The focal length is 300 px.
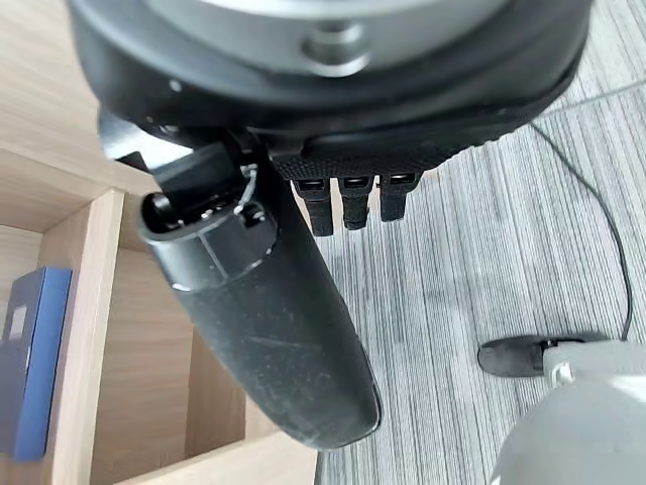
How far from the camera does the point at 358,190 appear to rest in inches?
4.63

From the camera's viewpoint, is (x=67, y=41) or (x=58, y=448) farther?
(x=58, y=448)

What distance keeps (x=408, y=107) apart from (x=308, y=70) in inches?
0.72

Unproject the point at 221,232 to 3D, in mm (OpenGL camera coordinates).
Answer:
(-17, 4, -53)

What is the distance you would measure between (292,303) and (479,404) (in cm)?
61.0

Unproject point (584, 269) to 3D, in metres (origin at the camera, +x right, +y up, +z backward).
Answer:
(0.438, -0.027, -0.508)

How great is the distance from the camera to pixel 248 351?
6.2cm

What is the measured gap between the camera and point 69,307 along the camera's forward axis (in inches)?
18.45

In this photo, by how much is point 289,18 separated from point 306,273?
0.04 metres

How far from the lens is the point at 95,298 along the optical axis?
16.87 inches

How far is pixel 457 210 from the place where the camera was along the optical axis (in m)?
0.64

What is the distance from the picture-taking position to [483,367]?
54.6 cm

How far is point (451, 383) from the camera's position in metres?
0.57

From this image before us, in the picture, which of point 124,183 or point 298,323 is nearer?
point 298,323

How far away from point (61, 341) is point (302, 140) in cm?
57.5

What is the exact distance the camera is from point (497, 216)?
0.60 m

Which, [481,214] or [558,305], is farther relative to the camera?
[481,214]

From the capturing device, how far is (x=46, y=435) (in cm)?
41.6

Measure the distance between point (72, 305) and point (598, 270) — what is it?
0.83 metres

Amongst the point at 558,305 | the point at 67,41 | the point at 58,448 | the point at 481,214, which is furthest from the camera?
the point at 481,214

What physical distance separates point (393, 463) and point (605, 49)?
0.88m

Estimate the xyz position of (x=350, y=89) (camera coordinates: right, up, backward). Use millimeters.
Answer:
(5, 26, -49)

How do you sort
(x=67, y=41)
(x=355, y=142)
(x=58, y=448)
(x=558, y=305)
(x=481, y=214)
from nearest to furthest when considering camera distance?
1. (x=355, y=142)
2. (x=67, y=41)
3. (x=58, y=448)
4. (x=558, y=305)
5. (x=481, y=214)
